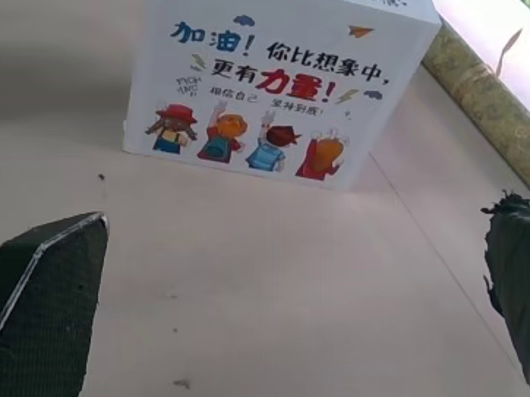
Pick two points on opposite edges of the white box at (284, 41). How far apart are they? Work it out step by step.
Physical span ≈ 16.8 cm
Opposite edges: (146, 16), (415, 66)
Apparent span = √((415 - 146)² + (66 - 16)²) = 274 px
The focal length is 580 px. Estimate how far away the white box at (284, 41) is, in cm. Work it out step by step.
Depth = focal length · physical span / apparent span = 580 · 16.8 / 274 = 35.6 cm
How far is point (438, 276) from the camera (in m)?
0.384
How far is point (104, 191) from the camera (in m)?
0.365
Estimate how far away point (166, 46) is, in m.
0.358
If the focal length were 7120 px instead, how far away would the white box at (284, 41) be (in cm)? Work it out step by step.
Depth = focal length · physical span / apparent span = 7120 · 16.8 / 274 = 436.6 cm
